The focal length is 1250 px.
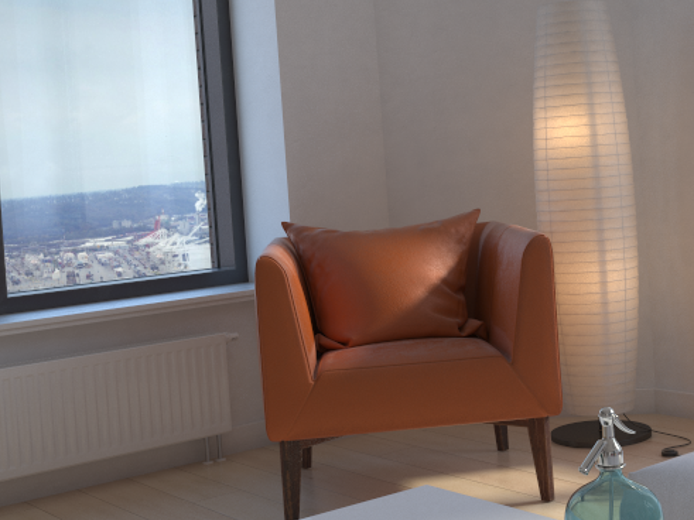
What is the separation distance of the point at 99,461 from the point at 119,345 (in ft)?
1.30

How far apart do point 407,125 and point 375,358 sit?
1.43 m

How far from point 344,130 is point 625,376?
141cm

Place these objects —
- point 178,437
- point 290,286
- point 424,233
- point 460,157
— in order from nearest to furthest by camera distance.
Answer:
point 290,286, point 424,233, point 178,437, point 460,157

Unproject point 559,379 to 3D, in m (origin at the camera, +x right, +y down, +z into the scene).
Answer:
(0.62, 0.35, 3.68)

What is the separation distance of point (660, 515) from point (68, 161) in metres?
3.48

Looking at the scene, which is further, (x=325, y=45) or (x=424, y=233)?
(x=325, y=45)

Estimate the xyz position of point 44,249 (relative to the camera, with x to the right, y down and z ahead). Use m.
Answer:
(-1.09, -0.04, 4.65)

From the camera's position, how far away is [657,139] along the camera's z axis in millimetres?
4638

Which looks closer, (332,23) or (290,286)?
(290,286)

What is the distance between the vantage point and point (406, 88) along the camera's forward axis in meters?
4.87

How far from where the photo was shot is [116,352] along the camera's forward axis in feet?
14.3

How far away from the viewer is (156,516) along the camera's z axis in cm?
396

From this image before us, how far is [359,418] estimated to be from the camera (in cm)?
366

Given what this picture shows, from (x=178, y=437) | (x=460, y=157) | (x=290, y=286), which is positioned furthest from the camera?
(x=460, y=157)

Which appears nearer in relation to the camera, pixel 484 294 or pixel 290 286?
pixel 290 286

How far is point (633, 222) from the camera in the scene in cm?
435

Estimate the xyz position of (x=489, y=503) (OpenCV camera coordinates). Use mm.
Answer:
(245, 416, 2168)

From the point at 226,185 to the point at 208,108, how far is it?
33cm

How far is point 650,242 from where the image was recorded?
4.73 meters

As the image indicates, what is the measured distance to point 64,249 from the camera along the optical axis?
15.4ft

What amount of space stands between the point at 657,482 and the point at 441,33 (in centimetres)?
278

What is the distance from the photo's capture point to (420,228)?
13.5 ft
